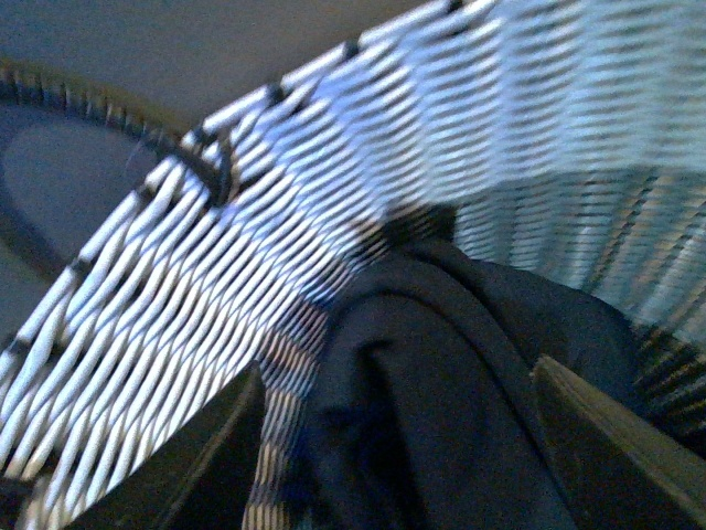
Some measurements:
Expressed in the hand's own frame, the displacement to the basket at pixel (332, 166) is two centimetres to the left, one centimetre up and fourteen centimetres forward.
